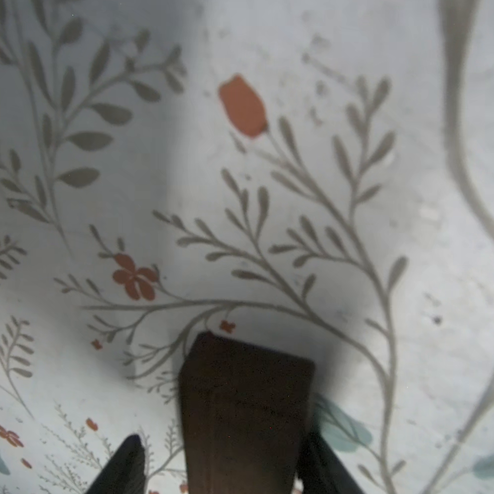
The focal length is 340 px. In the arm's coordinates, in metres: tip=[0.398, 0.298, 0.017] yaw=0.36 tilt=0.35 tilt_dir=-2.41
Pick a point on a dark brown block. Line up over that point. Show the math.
Dark brown block: pixel (247, 429)
Spot straight below the gripper: (234, 446)
Error right in the picture ≈ 0.006 m
Error up in the picture ≈ 0.024 m
Picture right, in the arm's axes = (cos(yaw), sin(yaw)) = (cos(0.36), sin(0.36)) = (0.936, 0.352)
Picture up, in the arm's axes = (-sin(yaw), cos(yaw)) = (-0.352, 0.936)
Move = error right * picture right + error up * picture up = 0.006 * (0.936, 0.352) + 0.024 * (-0.352, 0.936) = (-0.003, 0.025) m
Goal = tip + move = (0.398, 0.298) + (-0.003, 0.025) = (0.395, 0.323) m
Distance to move = sqrt((-0.003)^2 + 0.025^2) = 0.025 m
Lined up to begin with (within 0.02 m)? 0.025 >= 0.02, so no
